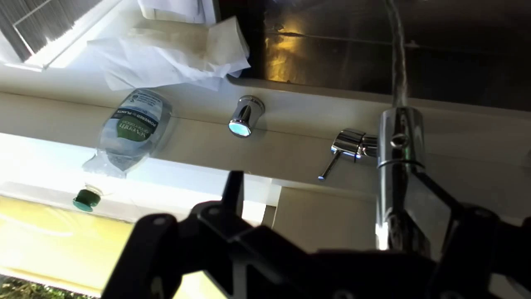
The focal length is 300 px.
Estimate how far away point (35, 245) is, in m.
1.417
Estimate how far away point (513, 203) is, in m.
0.466
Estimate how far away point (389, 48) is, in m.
0.556
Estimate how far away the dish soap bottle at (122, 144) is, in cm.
48.5
